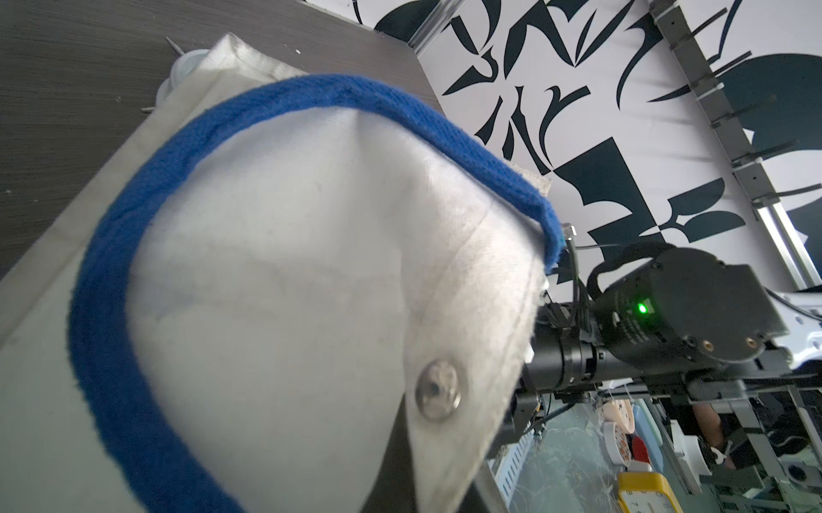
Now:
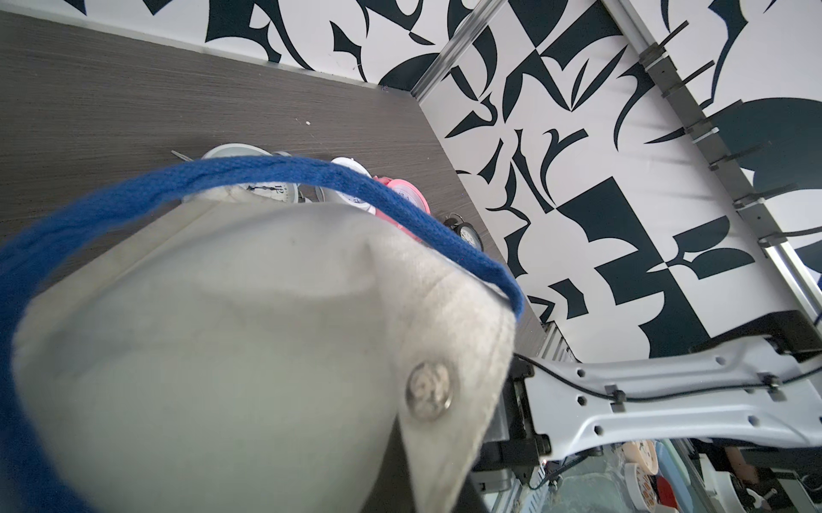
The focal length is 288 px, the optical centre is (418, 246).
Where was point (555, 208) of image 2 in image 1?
[552, 170]
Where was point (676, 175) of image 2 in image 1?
[676, 135]
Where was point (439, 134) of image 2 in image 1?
[436, 91]
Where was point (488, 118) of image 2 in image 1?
[488, 74]
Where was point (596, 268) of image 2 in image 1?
[589, 232]
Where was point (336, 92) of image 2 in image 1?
[329, 25]
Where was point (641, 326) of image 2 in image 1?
hidden
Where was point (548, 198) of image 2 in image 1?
[545, 160]
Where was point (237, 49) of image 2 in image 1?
out of view
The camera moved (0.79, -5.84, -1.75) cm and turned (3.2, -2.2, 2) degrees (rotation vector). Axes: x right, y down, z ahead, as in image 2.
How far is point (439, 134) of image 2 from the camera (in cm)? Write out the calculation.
Match in image 1: (436, 91)
Lens distortion: small, but non-square pixels can throw off triangulation
Depth: about 86.9 cm
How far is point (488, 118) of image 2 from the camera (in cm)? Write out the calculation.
Match in image 1: (488, 74)
Lens distortion: small, but non-square pixels can throw off triangulation
Depth: about 76.8 cm
